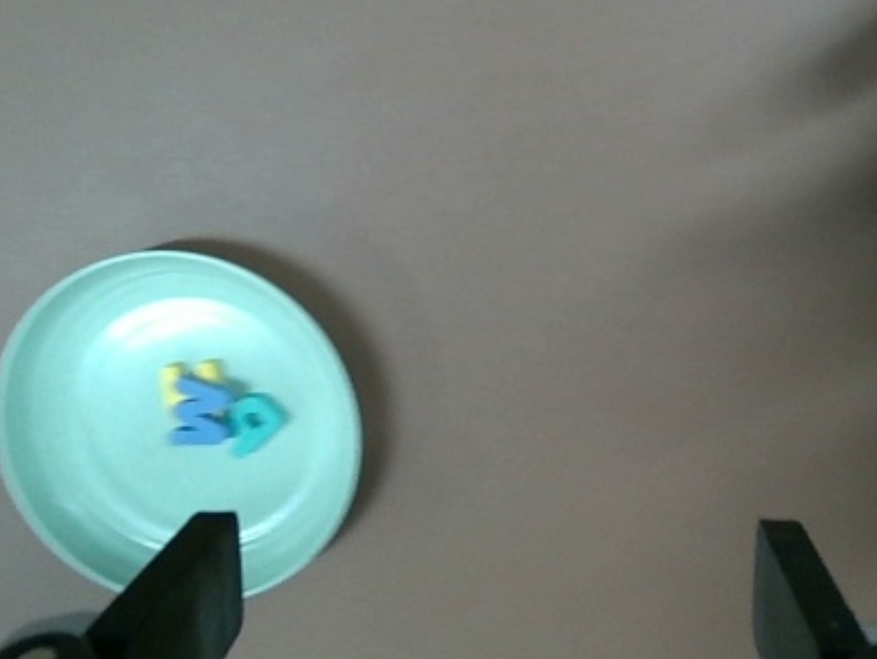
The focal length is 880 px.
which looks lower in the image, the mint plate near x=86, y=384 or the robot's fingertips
In the image, the robot's fingertips appear lower than the mint plate near x=86, y=384.
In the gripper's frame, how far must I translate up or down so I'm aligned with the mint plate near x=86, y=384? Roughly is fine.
The gripper should go 5 cm down.
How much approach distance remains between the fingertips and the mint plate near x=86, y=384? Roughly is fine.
32 cm from the fingertips.
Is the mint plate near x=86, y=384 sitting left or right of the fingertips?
For the mint plate near x=86, y=384, it's left.
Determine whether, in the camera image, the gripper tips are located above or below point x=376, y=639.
The gripper tips appear above point x=376, y=639 in the camera image.
